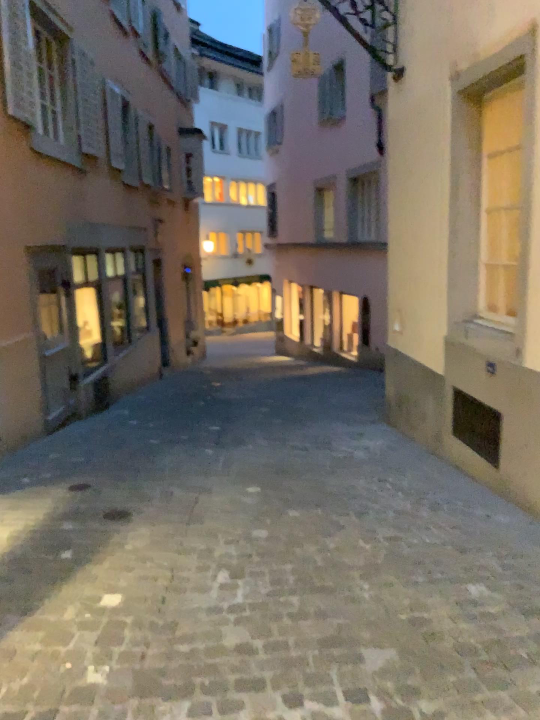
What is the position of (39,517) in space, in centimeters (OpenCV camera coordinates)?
(-147, 106, 384)

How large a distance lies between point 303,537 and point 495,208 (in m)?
2.74

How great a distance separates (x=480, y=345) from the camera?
4129mm

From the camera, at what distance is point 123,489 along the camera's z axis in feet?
14.6

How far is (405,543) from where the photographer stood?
3.25m

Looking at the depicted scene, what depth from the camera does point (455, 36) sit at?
14.5ft

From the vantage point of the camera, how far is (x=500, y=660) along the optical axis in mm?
2154

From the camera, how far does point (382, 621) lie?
8.07 ft

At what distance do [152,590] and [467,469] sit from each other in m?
2.61

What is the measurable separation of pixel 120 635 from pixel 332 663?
856 millimetres

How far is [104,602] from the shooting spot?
2.69 meters

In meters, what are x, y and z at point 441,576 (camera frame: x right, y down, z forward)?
(0.81, 1.06, 2.83)

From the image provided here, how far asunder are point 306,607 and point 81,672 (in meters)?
0.95

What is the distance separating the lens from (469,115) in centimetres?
452

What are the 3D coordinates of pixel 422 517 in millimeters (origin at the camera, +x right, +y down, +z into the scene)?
(921, 995, 3609)

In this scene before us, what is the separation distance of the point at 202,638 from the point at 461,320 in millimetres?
3214

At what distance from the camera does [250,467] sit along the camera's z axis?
4992mm

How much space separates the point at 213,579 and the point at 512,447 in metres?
2.03
